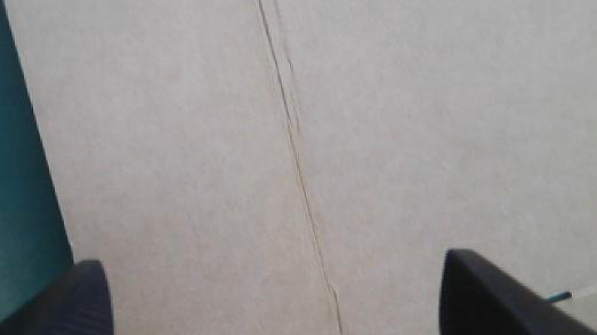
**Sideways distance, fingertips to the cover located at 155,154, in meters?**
0.050 m to the left

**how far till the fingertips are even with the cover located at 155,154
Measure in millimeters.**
125 mm

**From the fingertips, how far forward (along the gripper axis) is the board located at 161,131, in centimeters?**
12.9 cm

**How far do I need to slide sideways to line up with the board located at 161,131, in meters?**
0.047 m to the left

